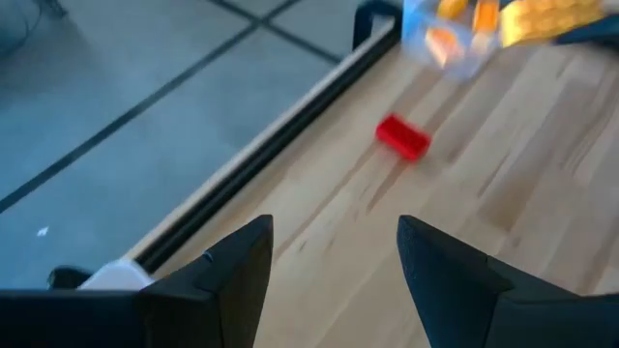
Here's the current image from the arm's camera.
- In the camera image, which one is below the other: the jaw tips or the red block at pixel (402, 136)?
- the jaw tips
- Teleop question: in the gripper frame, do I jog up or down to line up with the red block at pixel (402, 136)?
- down
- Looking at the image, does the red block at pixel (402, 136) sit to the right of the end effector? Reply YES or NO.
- YES
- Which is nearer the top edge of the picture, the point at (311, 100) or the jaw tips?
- the point at (311, 100)
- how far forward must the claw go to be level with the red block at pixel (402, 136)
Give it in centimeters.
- 28.7 cm
